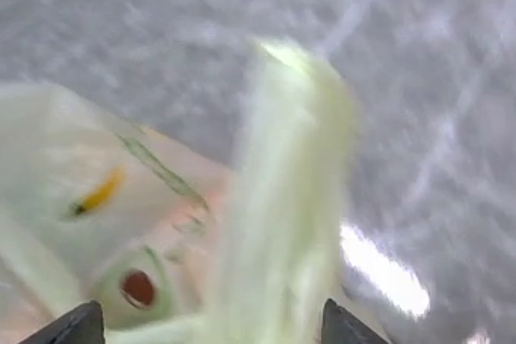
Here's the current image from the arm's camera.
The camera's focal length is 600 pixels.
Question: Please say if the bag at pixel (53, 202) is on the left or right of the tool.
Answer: left

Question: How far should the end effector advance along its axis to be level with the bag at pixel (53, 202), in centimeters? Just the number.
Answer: 14.7

